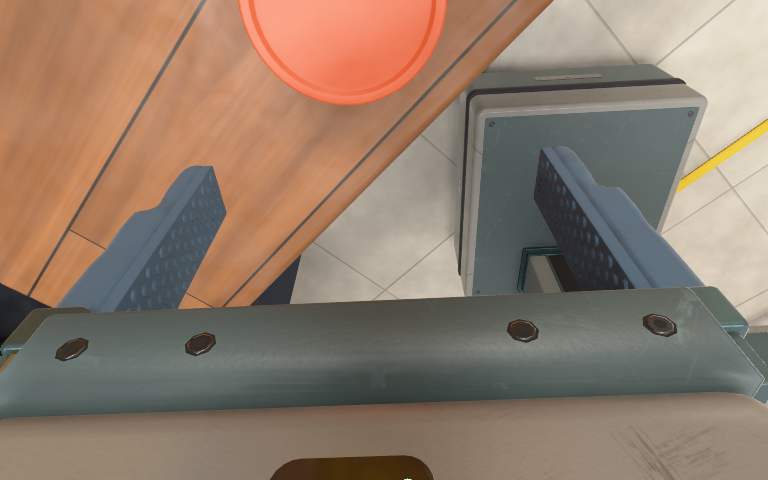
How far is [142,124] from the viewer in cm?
32.6

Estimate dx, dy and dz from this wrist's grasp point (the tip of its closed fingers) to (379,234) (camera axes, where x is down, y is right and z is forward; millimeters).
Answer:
(5, -10, 1175)

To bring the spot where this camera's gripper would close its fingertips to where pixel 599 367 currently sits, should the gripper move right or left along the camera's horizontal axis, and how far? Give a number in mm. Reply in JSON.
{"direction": "right", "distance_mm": 33}

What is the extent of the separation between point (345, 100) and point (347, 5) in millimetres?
43

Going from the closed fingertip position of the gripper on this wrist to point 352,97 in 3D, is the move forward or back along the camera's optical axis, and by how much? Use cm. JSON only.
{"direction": "forward", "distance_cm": 7.0}

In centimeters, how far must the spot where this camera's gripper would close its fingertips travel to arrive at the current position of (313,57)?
9.6

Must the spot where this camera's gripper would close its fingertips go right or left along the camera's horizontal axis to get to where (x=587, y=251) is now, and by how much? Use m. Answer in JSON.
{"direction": "right", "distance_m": 0.056}

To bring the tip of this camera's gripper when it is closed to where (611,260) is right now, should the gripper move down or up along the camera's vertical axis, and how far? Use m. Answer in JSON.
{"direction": "down", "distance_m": 0.025}

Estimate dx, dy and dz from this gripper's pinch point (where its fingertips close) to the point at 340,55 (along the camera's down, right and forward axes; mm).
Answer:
(-68, -18, 60)

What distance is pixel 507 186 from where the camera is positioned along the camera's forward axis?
3.141ft

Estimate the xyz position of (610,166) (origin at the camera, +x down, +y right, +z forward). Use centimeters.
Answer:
(-14.8, 45.6, 93.0)

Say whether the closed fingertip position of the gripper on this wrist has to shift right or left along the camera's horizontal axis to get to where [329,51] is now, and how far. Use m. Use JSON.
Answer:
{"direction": "left", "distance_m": 0.024}

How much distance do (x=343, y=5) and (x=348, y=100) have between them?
43 millimetres

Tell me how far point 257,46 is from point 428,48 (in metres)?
0.081

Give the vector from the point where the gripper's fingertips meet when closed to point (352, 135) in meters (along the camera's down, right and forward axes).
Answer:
(-0.054, -0.020, 0.167)

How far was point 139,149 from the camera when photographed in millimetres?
337

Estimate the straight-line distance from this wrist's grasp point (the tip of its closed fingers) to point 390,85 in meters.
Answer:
0.087

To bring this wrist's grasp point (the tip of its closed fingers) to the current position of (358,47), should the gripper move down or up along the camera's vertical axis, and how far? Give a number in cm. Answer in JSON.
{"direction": "up", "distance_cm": 7.1}

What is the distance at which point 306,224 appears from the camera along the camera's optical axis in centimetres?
37.5

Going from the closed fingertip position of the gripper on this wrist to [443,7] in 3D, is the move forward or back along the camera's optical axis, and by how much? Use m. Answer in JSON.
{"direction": "forward", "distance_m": 0.046}
